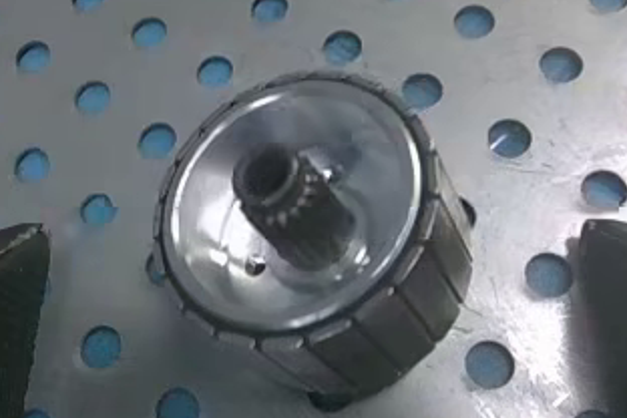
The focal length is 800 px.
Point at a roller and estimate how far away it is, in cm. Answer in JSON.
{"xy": [314, 234], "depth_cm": 8.4}
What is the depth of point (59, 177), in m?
0.128
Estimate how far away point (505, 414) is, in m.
0.100
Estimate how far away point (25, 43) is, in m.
0.142
